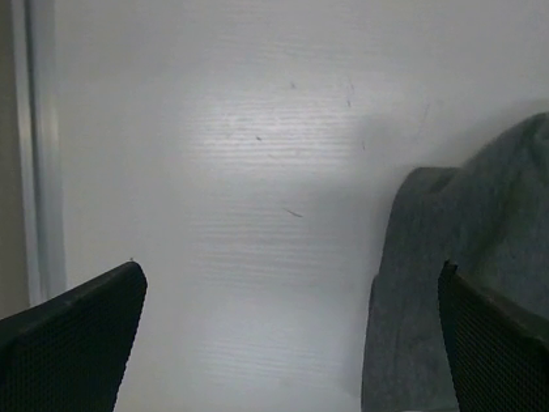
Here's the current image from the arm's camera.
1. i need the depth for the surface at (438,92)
0.335 meters
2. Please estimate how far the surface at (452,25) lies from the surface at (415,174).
0.100 meters
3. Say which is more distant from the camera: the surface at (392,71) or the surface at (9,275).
the surface at (9,275)
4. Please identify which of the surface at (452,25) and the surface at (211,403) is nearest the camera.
the surface at (452,25)
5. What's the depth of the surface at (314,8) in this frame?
0.342 meters
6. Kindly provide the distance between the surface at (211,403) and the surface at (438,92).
0.281 meters
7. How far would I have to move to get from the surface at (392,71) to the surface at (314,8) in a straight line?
0.067 meters
